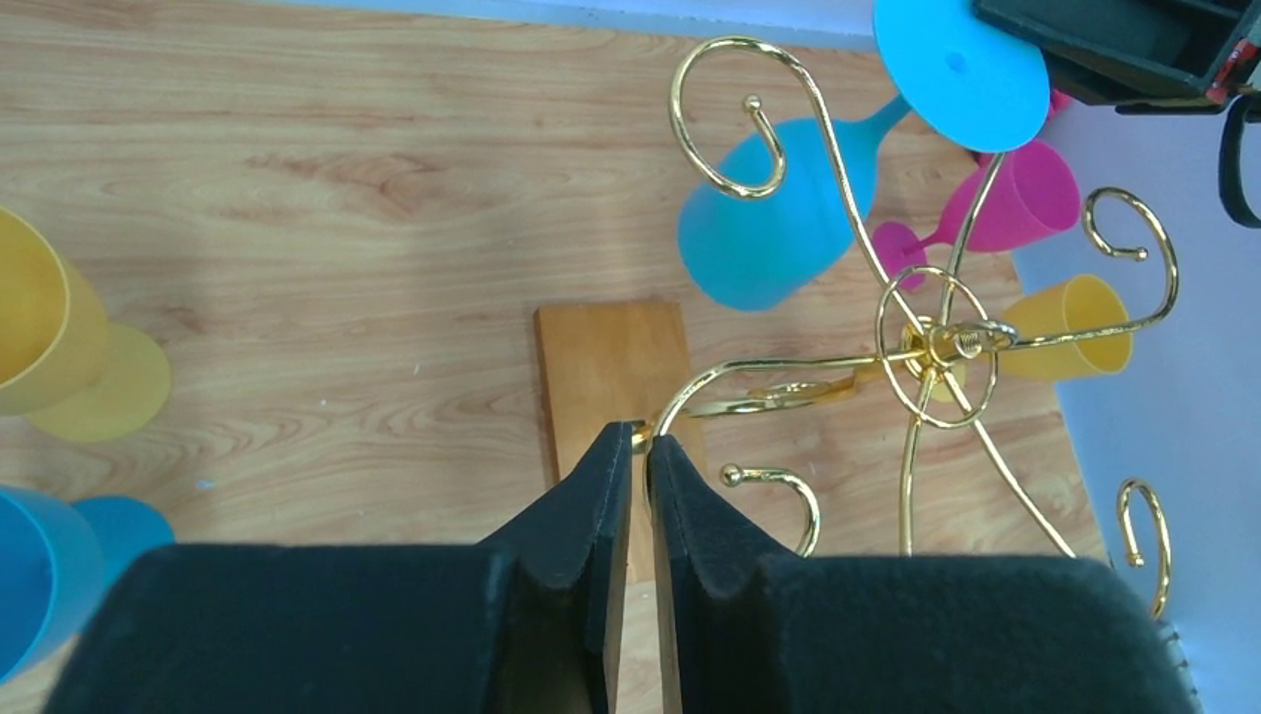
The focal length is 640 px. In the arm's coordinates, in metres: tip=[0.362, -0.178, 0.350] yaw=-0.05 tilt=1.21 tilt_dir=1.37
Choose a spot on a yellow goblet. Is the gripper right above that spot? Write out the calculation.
Yellow goblet: pixel (85, 368)
Going straight down, the gripper lands at: (459, 521)
Error right in the picture ≈ -0.185 m
Error up in the picture ≈ 0.051 m
Picture right, in the arm's axes = (cos(yaw), sin(yaw)) = (cos(-0.05), sin(-0.05)) = (0.999, -0.050)
Picture up, in the arm's axes = (-sin(yaw), cos(yaw)) = (0.050, 0.999)
Move = error right * picture right + error up * picture up = -0.185 * (0.999, -0.050) + 0.051 * (0.050, 0.999) = (-0.182, 0.060) m
New position = tip + move = (0.362, -0.178) + (-0.182, 0.060) = (0.180, -0.118) m
Distance to move = sqrt((-0.182)^2 + 0.060^2) = 0.192 m
Lined up (within 0.02 m)? 0.192 >= 0.02, so no
